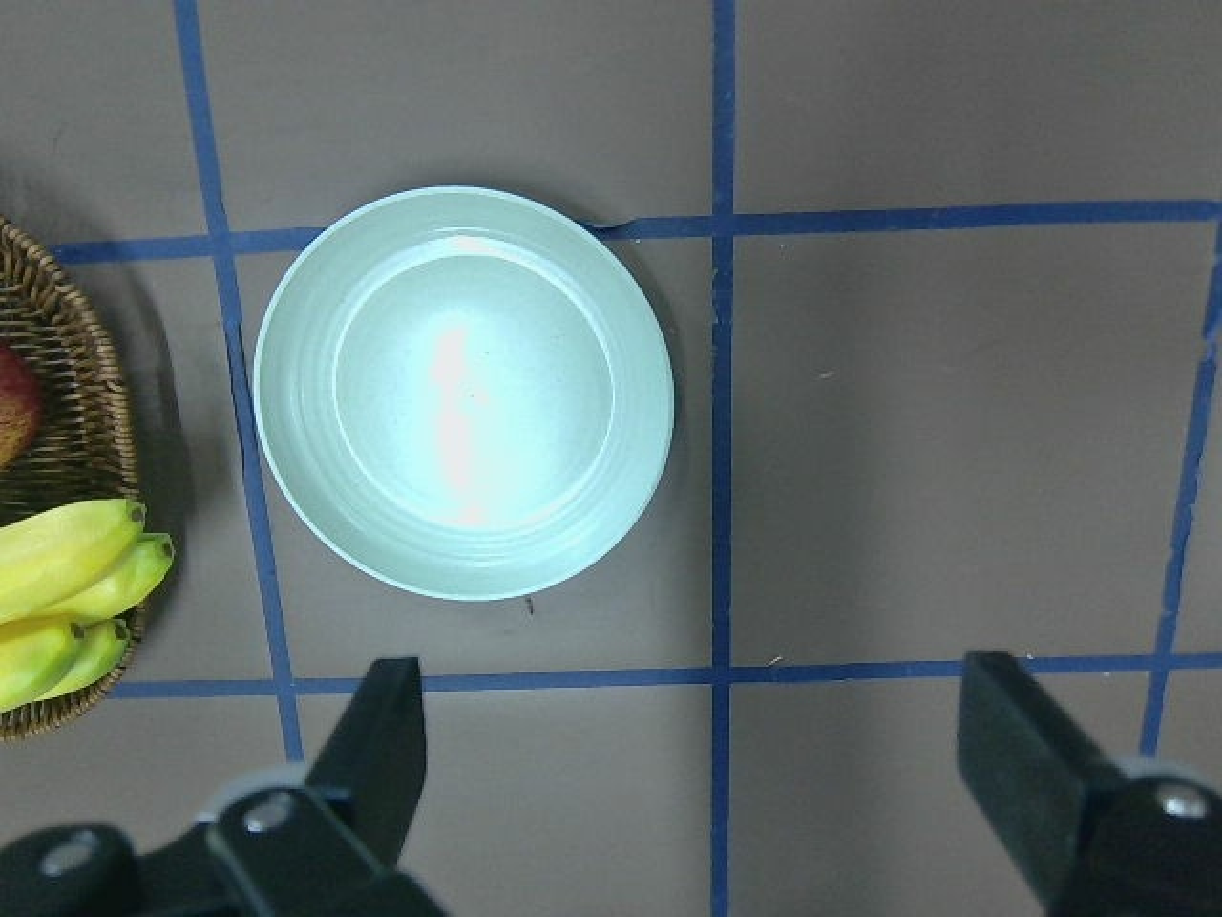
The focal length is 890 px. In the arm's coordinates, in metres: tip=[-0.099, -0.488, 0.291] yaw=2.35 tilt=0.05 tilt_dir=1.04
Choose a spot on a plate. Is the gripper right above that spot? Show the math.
Plate: pixel (464, 386)
Where the gripper would land: (655, 393)
Gap right in the image ≈ -0.093 m
Gap up in the image ≈ 0.003 m
Image right, in the arm's axes = (cos(yaw), sin(yaw)) = (cos(2.35), sin(2.35)) = (-0.703, 0.711)
Image up, in the arm's axes = (-sin(yaw), cos(yaw)) = (-0.711, -0.703)
Move = gap right × image right + gap up × image up = -0.093 × (-0.703, 0.711) + 0.003 × (-0.711, -0.703) = (0.063, -0.068) m
Target = tip + move = (-0.099, -0.488) + (0.063, -0.068) = (-0.036, -0.556) m
Length of the move = √(0.063² + (-0.068)²) = 0.093 m
Lined up (within 0.02 m)? 0.093 ≥ 0.02, so no
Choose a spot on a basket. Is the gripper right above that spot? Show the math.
Basket: pixel (83, 453)
Where the gripper would land: (655, 393)
Gap right in the image ≈ -0.282 m
Gap up in the image ≈ -0.026 m
Image right, in the arm's axes = (cos(yaw), sin(yaw)) = (cos(2.35), sin(2.35)) = (-0.703, 0.711)
Image up, in the arm's axes = (-sin(yaw), cos(yaw)) = (-0.711, -0.703)
Move = gap right × image right + gap up × image up = -0.282 × (-0.703, 0.711) + (-0.026) × (-0.711, -0.703) = (0.217, -0.182) m
Target = tip + move = (-0.099, -0.488) + (0.217, -0.182) = (0.118, -0.670) m
Length of the move = √(0.217² + (-0.182)²) = 0.283 m
Lined up (within 0.02 m)? 0.283 ≥ 0.02, so no
